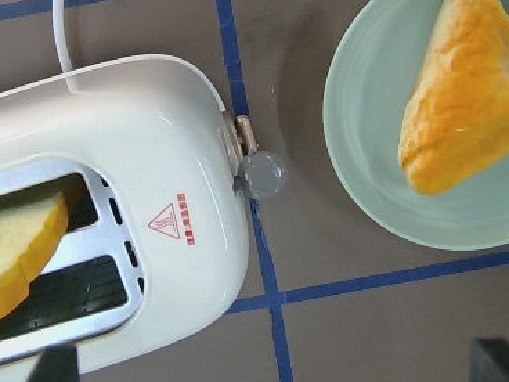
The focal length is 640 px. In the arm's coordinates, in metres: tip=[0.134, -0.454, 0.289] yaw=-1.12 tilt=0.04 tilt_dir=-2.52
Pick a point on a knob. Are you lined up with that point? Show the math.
Knob: pixel (262, 175)
Spot straight below the gripper: (246, 200)
Offset right in the image ≈ 0.008 m
Offset up in the image ≈ 0.012 m
Image right, in the arm's axes = (cos(yaw), sin(yaw)) = (cos(-1.12), sin(-1.12)) = (0.436, -0.900)
Image up, in the arm's axes = (-sin(yaw), cos(yaw)) = (0.900, 0.436)
Move = offset right * image right + offset up * image up = 0.008 * (0.436, -0.900) + 0.012 * (0.900, 0.436) = (0.014, -0.002) m
Goal = tip + move = (0.134, -0.454) + (0.014, -0.002) = (0.148, -0.456) m
Length of the move = sqrt(0.014^2 + (-0.002)^2) = 0.014 m
Lined up (within 0.02 m)? 0.014 < 0.02, so yes
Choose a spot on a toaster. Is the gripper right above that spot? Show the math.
Toaster: pixel (152, 151)
Spot straight below the gripper: (246, 200)
Offset right in the image ≈ -0.042 m
Offset up in the image ≈ 0.029 m
Image right, in the arm's axes = (cos(yaw), sin(yaw)) = (cos(-1.12), sin(-1.12)) = (0.436, -0.900)
Image up, in the arm's axes = (-sin(yaw), cos(yaw)) = (0.900, 0.436)
Move = offset right * image right + offset up * image up = -0.042 * (0.436, -0.900) + 0.029 * (0.900, 0.436) = (0.008, 0.050) m
Goal = tip + move = (0.134, -0.454) + (0.008, 0.050) = (0.142, -0.404) m
Length of the move = sqrt(0.008^2 + 0.050^2) = 0.051 m
Lined up (within 0.02 m)? 0.051 >= 0.02, so no
